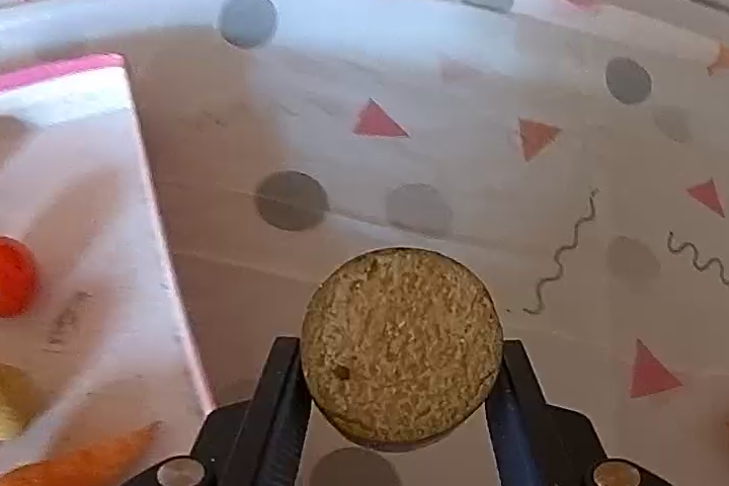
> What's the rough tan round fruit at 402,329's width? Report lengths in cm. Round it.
about 3 centimetres
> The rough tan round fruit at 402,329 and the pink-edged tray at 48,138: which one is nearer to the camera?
the rough tan round fruit
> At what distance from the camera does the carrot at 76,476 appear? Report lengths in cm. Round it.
about 16 centimetres
